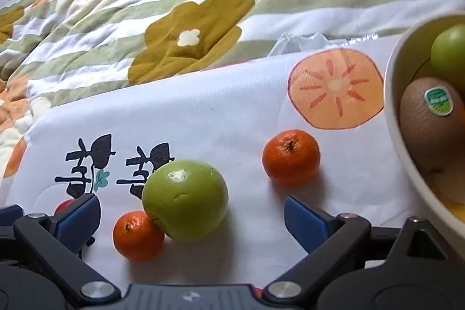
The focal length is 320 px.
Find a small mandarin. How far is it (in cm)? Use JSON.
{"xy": [137, 235], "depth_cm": 20.4}
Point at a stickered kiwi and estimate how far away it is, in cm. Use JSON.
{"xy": [432, 125], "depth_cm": 14.9}
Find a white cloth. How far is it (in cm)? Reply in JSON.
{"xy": [228, 120], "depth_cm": 26.0}
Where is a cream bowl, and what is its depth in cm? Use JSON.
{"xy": [398, 134], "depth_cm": 16.2}
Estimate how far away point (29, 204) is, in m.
0.292
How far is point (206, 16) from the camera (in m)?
0.644
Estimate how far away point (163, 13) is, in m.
0.730
